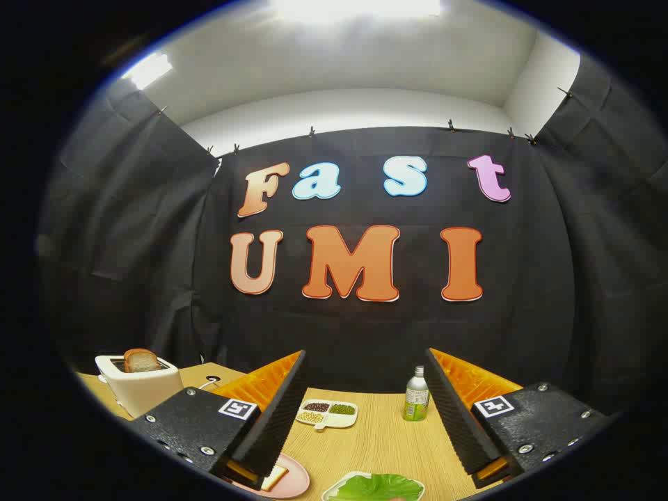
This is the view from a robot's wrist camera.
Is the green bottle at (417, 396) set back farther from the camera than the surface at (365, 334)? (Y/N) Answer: N
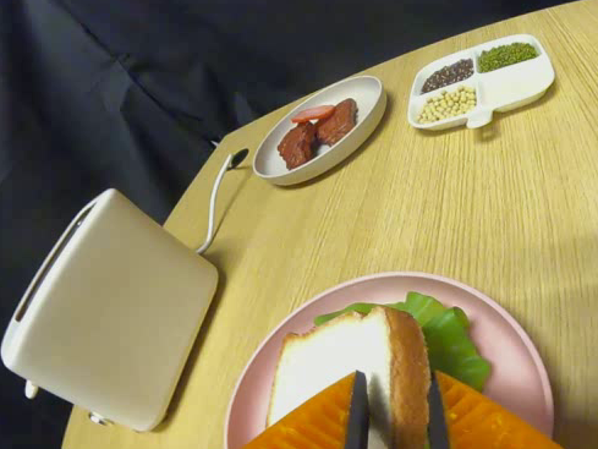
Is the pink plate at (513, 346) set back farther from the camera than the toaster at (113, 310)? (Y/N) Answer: N
